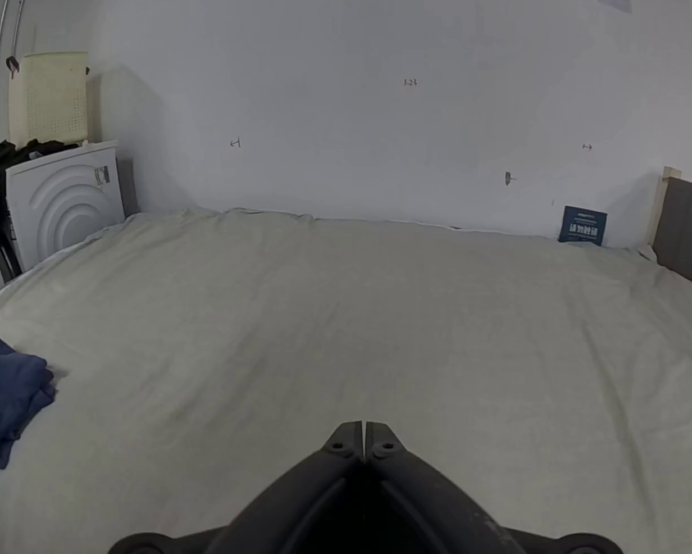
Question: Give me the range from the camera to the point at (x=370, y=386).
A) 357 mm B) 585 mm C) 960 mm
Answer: A

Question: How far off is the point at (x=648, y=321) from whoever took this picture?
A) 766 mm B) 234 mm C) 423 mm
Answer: C

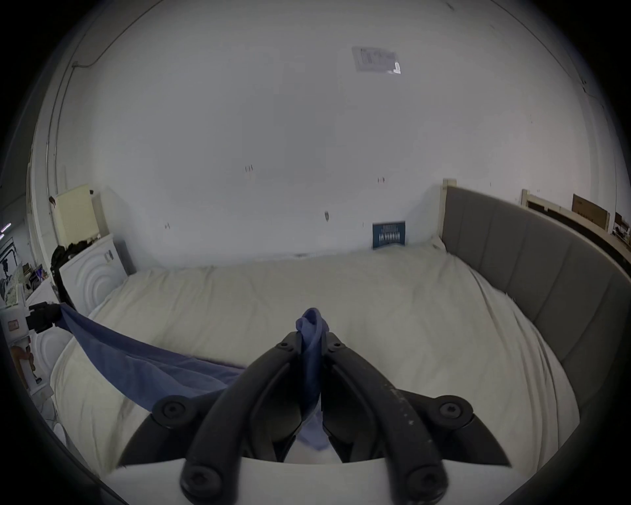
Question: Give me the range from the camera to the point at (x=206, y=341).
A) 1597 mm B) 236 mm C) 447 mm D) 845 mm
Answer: C

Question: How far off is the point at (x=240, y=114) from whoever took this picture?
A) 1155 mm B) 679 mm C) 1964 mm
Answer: B

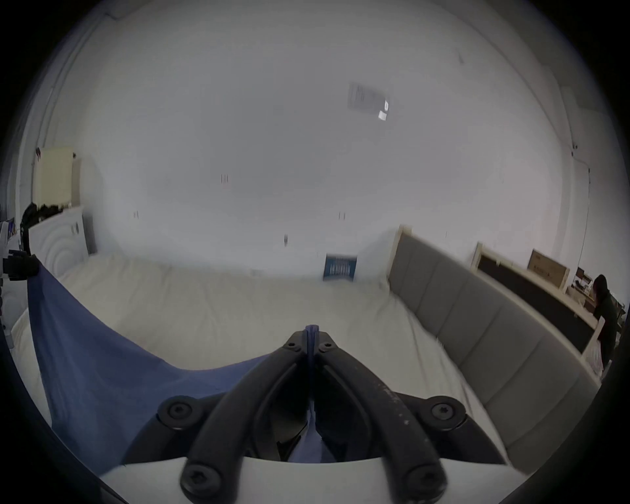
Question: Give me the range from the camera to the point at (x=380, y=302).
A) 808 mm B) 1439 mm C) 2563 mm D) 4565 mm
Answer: A

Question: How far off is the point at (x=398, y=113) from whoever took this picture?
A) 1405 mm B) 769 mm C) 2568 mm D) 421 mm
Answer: B

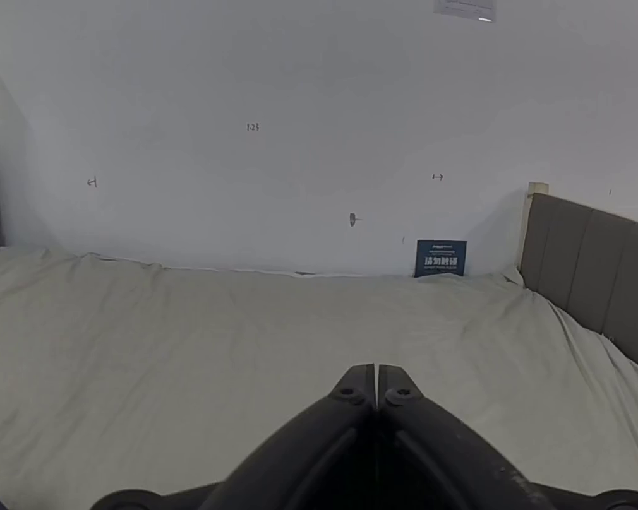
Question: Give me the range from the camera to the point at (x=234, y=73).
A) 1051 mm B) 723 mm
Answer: A

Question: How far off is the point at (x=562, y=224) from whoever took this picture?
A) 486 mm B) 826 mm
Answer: B

